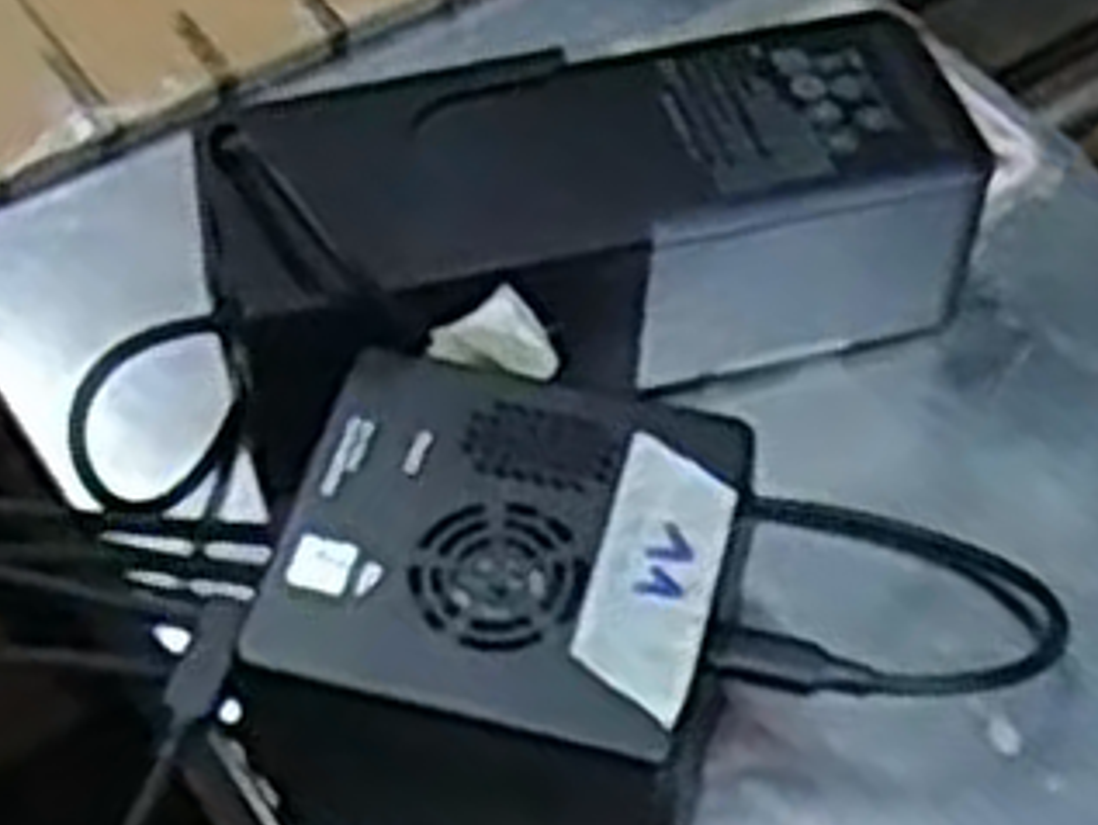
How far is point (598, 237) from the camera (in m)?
0.433
